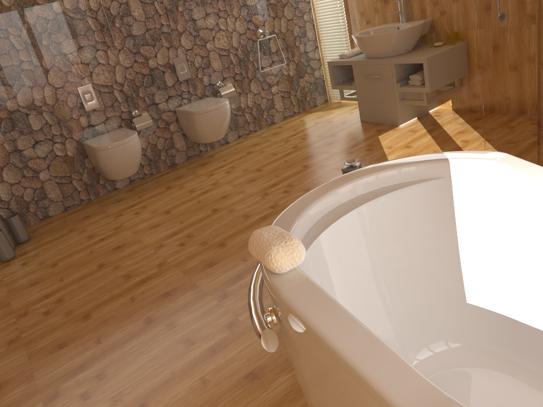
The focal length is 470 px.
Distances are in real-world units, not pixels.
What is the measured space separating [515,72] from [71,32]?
3.25 m

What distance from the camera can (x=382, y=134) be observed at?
3953mm

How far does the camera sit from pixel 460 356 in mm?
1554

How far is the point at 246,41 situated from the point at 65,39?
1682mm

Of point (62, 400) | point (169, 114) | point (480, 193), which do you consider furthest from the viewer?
point (169, 114)

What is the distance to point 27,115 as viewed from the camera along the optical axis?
369cm

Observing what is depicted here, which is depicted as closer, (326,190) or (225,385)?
(326,190)

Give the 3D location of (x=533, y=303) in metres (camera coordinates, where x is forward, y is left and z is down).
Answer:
(1.42, -0.79, 0.30)

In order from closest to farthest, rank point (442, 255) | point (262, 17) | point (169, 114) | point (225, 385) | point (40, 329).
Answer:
point (442, 255)
point (225, 385)
point (40, 329)
point (169, 114)
point (262, 17)

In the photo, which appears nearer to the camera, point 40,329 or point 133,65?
point 40,329

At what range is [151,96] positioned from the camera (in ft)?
13.8

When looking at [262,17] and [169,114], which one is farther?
[262,17]

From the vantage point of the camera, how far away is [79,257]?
10.2 ft

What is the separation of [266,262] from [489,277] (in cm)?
85

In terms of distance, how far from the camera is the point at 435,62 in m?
3.59

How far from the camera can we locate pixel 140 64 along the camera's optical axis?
409 centimetres

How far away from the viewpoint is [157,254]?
2.88m

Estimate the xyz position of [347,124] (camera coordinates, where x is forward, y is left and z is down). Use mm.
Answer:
(4429, -712, -742)

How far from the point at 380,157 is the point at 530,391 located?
228 centimetres

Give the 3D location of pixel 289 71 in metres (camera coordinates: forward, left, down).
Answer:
(4.99, -0.19, -1.40)

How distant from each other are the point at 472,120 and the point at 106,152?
2.89 meters

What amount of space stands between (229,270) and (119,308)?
0.60m

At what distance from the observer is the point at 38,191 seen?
3853mm
